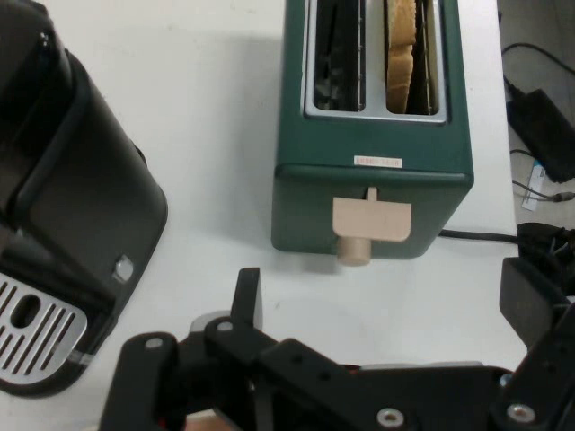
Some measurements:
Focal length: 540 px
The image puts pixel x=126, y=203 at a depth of 40 cm.
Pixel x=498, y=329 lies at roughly 46 cm from the camera.
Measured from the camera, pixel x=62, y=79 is 29 cm away.
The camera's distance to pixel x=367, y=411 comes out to 9 cm.
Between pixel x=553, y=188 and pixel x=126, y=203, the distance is 99 cm.
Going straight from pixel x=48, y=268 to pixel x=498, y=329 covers 36 cm.
